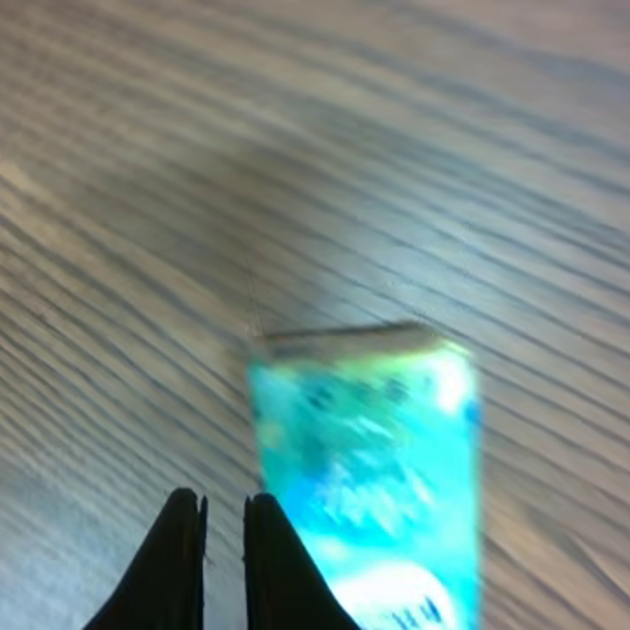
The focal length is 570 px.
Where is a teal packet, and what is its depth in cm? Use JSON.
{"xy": [363, 392], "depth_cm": 12.7}
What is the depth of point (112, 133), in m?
0.157
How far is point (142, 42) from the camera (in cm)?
15.5
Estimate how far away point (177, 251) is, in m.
0.158
